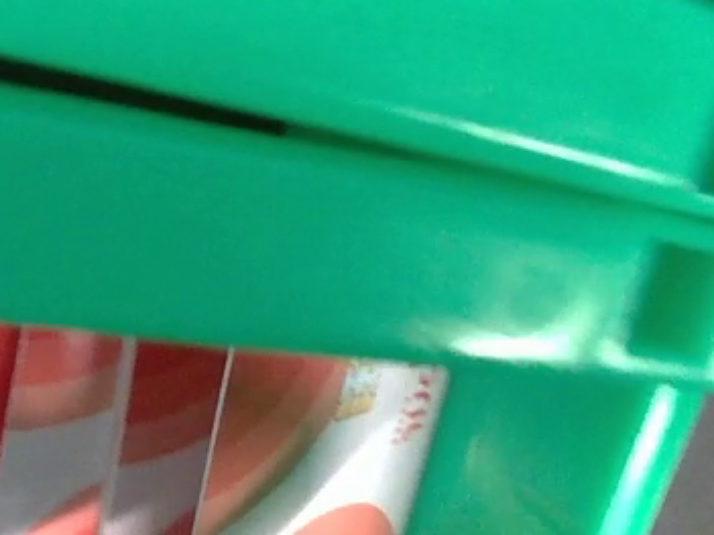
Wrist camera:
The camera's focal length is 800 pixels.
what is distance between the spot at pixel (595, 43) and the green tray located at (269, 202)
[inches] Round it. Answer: 1 inch
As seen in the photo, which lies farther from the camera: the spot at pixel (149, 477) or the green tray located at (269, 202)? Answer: the spot at pixel (149, 477)
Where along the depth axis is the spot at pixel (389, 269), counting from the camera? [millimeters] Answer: 67 millimeters
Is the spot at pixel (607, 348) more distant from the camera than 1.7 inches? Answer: yes
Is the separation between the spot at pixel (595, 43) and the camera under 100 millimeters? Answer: yes
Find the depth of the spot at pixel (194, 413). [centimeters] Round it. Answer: 10 centimeters
